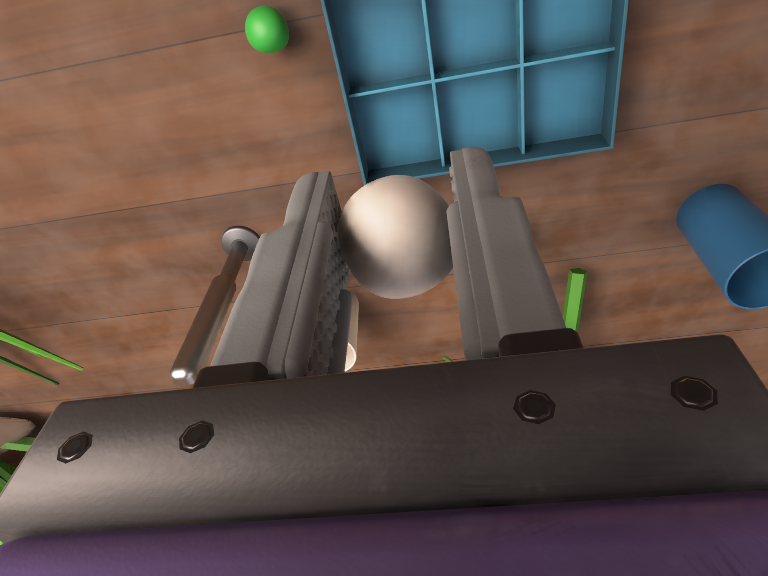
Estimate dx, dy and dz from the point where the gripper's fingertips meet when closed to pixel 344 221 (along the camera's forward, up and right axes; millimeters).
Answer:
(-19, -8, -14)

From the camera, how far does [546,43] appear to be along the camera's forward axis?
0.413 metres

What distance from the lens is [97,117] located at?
18.43 inches

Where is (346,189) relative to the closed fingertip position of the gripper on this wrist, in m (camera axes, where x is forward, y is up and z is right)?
(0.356, 0.073, -0.041)

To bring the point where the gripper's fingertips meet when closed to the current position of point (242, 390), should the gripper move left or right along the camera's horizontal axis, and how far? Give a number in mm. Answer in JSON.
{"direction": "left", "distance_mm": 24}

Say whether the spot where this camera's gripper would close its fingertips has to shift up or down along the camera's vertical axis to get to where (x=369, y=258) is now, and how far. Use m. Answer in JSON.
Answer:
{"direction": "down", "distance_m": 0.018}

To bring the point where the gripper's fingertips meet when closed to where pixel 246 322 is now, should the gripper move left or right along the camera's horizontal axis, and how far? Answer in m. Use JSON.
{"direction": "left", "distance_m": 0.030}

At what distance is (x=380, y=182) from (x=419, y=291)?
0.030 meters

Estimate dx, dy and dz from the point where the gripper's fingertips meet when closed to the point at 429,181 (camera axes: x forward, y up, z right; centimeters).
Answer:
(34.8, 7.9, 4.1)

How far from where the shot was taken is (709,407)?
56 mm

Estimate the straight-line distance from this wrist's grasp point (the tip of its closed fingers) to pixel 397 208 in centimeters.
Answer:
3.0

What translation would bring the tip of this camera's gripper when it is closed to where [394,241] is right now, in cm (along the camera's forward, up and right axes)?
(-2.9, -1.4, -0.1)

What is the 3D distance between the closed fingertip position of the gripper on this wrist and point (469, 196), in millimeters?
36

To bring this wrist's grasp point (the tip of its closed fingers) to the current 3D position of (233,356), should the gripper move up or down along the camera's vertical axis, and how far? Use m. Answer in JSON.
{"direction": "down", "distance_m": 0.038}

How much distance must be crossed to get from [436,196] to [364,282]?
29 millimetres

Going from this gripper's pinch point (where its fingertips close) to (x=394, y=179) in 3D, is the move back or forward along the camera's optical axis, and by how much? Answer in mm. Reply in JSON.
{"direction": "back", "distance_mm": 20}

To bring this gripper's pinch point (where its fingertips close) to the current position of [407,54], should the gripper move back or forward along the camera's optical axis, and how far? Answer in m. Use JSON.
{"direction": "forward", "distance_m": 0.270}

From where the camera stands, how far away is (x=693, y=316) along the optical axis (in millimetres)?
601

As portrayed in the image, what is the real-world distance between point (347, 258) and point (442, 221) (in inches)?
1.07

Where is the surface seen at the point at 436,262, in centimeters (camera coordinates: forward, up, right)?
(12.5, 0.6, 1.3)
